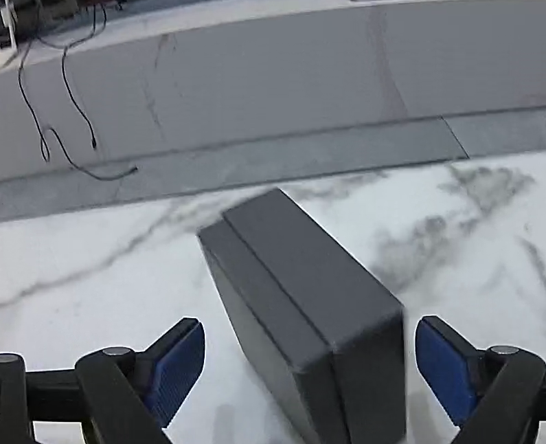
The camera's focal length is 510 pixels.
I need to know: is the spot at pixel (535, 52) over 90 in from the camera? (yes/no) No.
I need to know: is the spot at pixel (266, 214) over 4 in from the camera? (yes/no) Yes.
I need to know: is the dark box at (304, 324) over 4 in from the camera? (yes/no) Yes.
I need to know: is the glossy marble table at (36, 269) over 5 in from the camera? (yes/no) Yes.
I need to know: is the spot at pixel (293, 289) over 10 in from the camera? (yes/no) No.
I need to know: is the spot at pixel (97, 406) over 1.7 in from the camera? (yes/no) Yes.
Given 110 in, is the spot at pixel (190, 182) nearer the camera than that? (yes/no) Yes.
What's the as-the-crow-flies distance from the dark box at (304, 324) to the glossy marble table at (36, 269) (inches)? 8.7 in.
